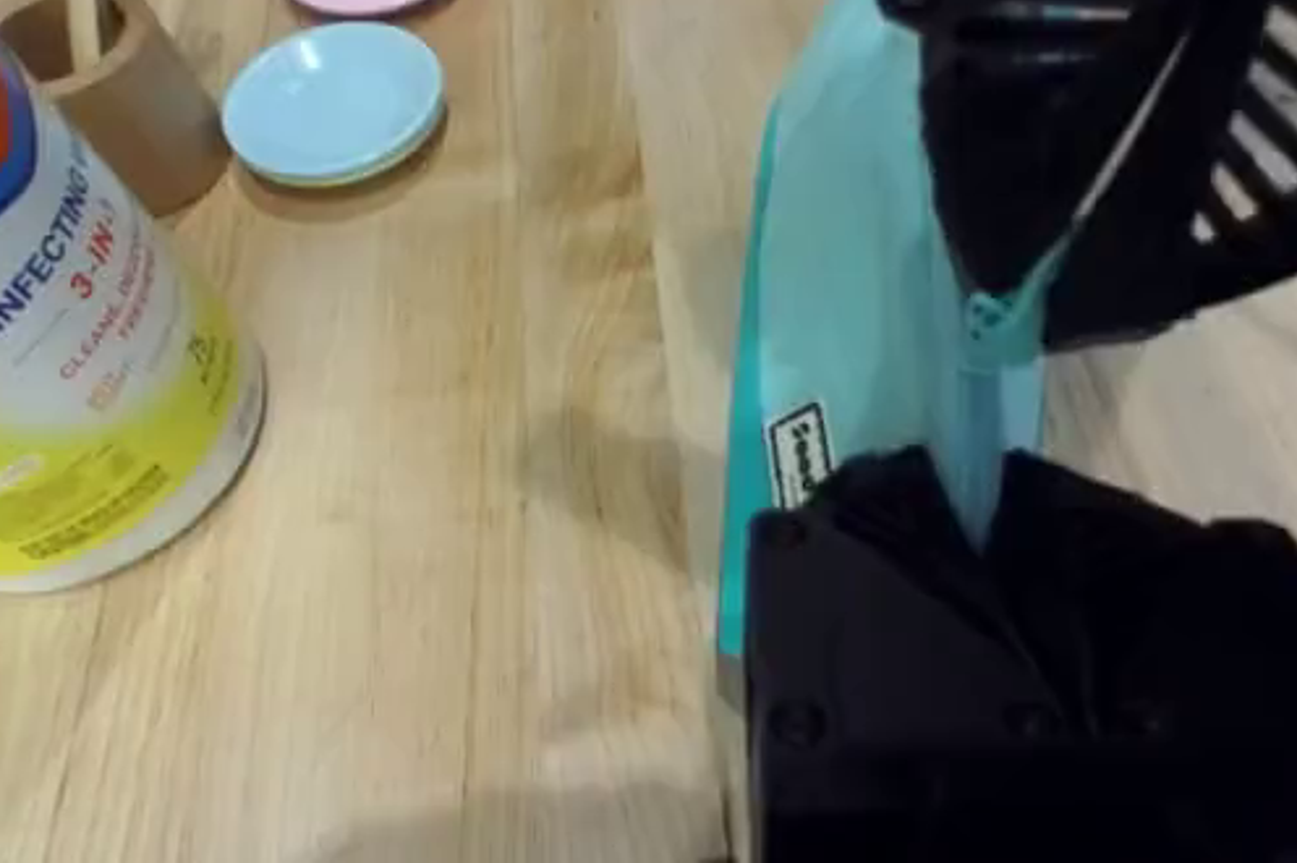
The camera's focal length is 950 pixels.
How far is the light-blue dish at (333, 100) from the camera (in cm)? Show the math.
Real size ≈ 7.9 cm
Edge pixels: (220, 115), (442, 96)
Apparent size = √((442 - 220)² + (115 - 96)²) = 223 px
Distance from the camera = focal length · real size / apparent size = 950 · 7.9 / 223 = 33.7 cm
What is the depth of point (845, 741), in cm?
12.3
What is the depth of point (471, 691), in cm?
25.7
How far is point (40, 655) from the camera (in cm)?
26.4
